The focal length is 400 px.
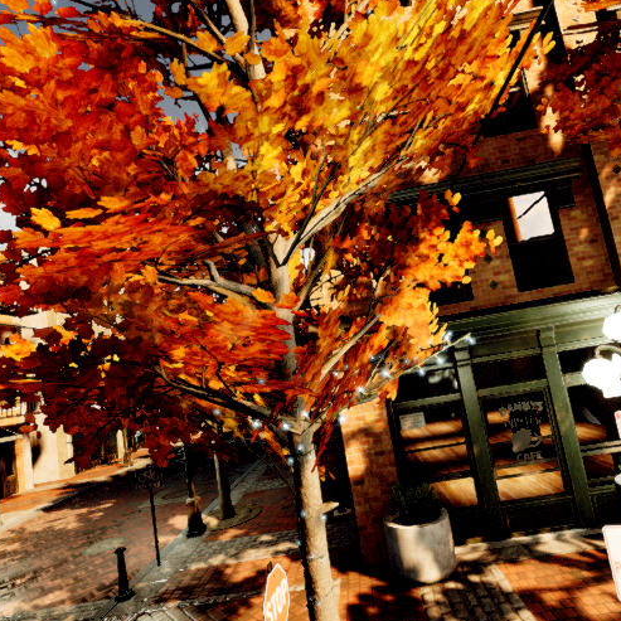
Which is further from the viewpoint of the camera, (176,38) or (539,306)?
(539,306)

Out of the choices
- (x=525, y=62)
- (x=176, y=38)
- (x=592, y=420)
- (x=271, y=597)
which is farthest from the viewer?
(x=592, y=420)

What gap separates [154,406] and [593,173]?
27.3 ft

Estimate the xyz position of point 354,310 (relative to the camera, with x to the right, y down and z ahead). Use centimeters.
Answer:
(80, 1, 717)

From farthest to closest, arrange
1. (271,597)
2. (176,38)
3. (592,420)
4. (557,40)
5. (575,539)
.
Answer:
(592,420) > (557,40) > (575,539) > (176,38) > (271,597)

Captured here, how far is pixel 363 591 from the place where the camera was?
5955 mm

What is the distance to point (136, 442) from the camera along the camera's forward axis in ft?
101

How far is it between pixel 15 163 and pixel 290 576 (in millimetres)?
7335

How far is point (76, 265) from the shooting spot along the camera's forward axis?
5.10ft

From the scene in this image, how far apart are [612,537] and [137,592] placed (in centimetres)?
783

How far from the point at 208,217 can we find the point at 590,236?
7.53 m

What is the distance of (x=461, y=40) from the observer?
223 cm

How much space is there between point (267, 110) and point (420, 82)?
102 cm

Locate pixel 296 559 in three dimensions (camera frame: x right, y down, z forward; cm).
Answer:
(-25, 472, 744)

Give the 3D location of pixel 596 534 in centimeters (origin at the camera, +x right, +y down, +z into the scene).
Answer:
(471, 369, 627)

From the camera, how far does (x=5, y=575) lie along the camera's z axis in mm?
9756

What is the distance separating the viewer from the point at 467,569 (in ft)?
19.5

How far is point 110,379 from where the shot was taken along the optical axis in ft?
6.27

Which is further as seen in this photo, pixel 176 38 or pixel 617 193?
pixel 617 193

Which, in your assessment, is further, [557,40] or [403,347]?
[557,40]

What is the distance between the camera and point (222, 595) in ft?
21.6

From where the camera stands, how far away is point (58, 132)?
1.48 metres

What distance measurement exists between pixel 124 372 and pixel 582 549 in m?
7.33
